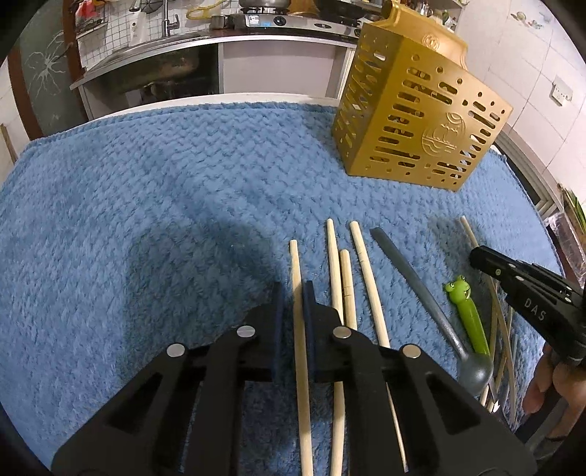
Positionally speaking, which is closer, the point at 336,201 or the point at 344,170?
the point at 336,201

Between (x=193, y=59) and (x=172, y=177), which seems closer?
(x=172, y=177)

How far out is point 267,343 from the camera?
71mm

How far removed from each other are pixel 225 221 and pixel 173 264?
0.04 meters

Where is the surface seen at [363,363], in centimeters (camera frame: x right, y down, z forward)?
(2.2, 4.0, 5.9)

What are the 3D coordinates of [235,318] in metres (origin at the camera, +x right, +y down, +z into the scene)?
(-0.031, 0.046, 0.115)

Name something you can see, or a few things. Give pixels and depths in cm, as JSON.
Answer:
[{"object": "gold slotted utensil holder", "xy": [421, 121], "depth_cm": 14.1}, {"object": "green frog-headed utensil", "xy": [465, 311], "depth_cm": 12.5}, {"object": "dark grey spoon", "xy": [414, 286], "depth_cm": 13.9}, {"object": "pale wooden chopstick", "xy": [297, 264], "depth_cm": 13.5}, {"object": "white table", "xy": [183, 103], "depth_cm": 23.0}, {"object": "blue towel", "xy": [147, 220], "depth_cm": 13.9}]

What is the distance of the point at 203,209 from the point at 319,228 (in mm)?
82

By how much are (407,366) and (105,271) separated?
174 mm

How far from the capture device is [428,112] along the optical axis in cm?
13.4

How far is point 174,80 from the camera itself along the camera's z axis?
717mm

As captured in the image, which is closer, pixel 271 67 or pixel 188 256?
pixel 188 256

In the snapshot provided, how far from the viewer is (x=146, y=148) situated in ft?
0.58

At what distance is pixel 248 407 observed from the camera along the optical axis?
0.09 meters

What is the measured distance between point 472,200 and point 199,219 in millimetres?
298

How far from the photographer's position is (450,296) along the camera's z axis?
13.7cm

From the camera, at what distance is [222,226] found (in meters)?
0.14

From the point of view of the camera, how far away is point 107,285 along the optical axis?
10.9cm
